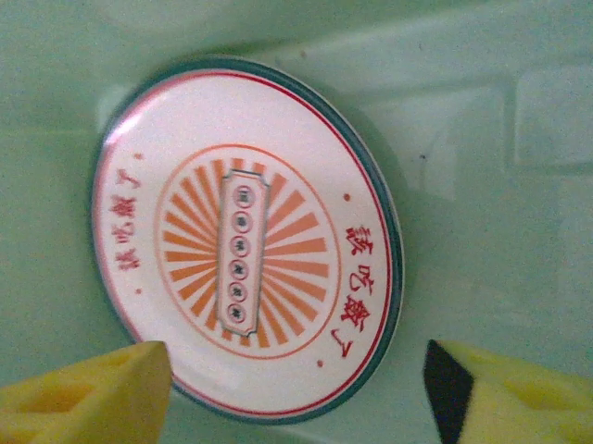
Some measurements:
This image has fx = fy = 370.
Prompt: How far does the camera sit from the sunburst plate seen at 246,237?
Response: 6.5 inches.

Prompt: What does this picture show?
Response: A round white plate with a dark green rim, an orange ray pattern and red Chinese characters lies in a pale green plastic container, with two yellow and black gripper fingers at the lower corners.

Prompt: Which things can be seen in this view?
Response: A decorated plate, a pale green container and two yellow gripper fingers with dark tips are in view.

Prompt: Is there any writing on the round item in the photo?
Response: Yes, there is writing on it.

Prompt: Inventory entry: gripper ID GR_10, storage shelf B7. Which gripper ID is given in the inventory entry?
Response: GR_10

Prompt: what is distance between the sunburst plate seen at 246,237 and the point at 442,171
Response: 3.4 inches.

